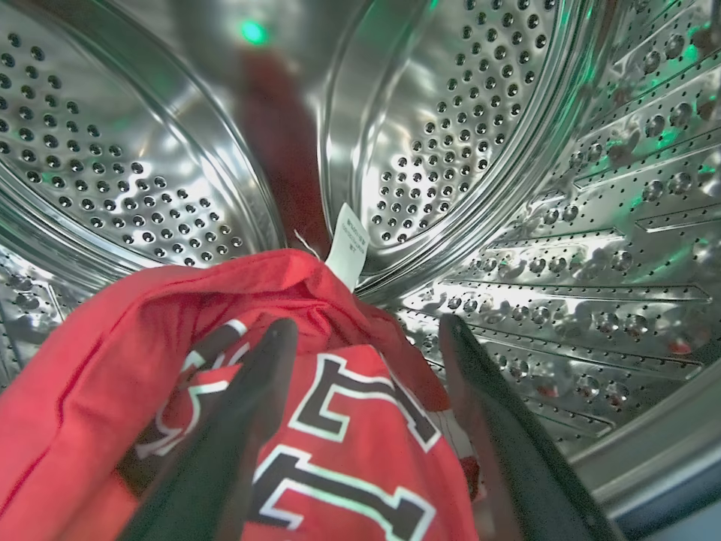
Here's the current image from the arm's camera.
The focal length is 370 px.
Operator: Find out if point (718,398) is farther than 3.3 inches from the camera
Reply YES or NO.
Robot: YES
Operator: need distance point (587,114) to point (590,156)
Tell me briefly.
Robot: I'd say 1.2 inches.
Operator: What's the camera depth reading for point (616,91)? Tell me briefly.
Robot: I'd say 8.7 inches.
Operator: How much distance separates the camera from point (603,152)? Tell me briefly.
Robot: It's 9.0 inches away.
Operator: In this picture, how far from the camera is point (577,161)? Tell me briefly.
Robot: The camera is 9.7 inches from point (577,161).
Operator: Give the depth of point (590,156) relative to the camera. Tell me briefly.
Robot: It's 9.3 inches away.
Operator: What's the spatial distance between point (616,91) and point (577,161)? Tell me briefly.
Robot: It comes to 1.9 inches.
